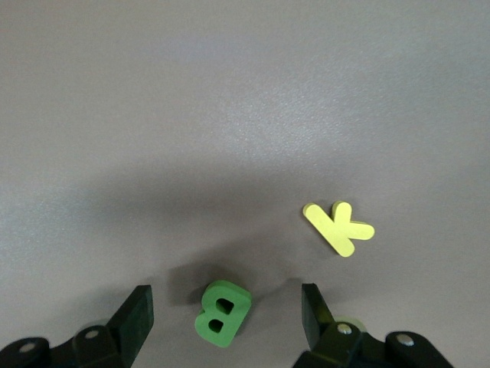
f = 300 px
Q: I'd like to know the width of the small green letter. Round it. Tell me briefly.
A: It's about 2 cm across.
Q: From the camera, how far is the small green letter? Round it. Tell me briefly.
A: About 16 cm.
